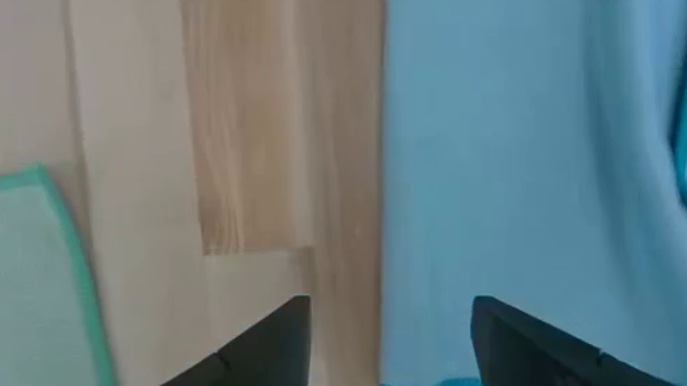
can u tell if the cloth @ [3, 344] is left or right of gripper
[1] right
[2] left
[2] left
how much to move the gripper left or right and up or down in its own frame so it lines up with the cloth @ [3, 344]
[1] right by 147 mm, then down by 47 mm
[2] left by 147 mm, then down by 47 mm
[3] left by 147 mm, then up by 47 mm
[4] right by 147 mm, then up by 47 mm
[2] left by 147 mm, then down by 47 mm
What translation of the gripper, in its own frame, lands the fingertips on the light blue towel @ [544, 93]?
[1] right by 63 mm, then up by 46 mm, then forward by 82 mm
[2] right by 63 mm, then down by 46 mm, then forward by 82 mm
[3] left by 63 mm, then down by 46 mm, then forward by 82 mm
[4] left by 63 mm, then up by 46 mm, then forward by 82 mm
[1] right by 63 mm, then up by 46 mm, then forward by 82 mm
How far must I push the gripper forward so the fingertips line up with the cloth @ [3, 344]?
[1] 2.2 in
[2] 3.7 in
[1] 2.2 in
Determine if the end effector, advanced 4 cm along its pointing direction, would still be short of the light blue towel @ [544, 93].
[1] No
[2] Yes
[2] Yes
